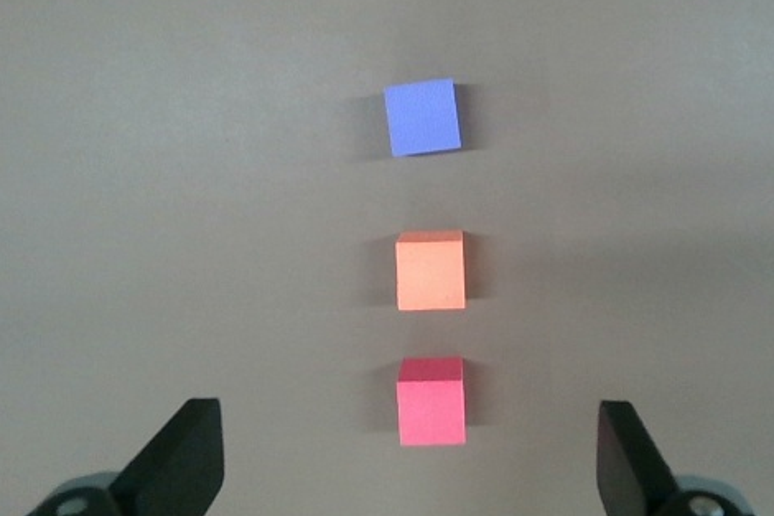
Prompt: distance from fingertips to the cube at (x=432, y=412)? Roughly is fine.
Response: 45 centimeters

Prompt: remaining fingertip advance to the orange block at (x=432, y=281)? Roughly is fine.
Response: 40 centimeters

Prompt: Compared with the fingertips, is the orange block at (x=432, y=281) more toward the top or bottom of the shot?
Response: top

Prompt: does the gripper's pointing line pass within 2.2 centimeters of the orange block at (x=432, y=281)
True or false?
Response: false

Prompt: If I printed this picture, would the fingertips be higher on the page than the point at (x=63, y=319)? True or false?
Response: false

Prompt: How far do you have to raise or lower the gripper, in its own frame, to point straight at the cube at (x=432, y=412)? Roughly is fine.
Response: down by 17 centimeters

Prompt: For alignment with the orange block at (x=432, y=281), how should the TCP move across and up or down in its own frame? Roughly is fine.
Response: left by 1 centimeter and down by 5 centimeters

